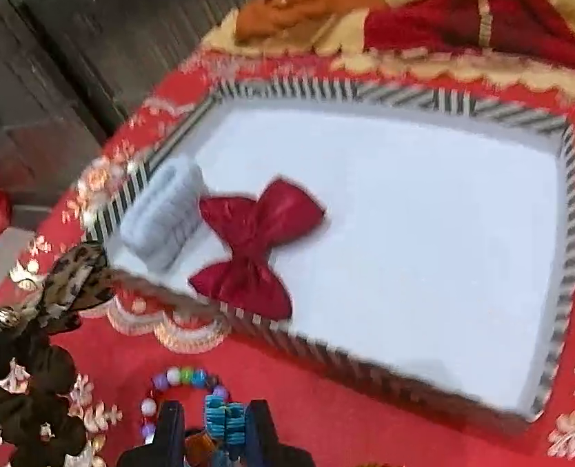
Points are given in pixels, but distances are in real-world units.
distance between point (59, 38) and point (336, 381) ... 1232 mm.
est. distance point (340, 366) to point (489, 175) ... 185 mm.
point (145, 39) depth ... 954 mm.
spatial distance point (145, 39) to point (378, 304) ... 971 mm.
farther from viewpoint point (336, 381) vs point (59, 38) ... Point (59, 38).
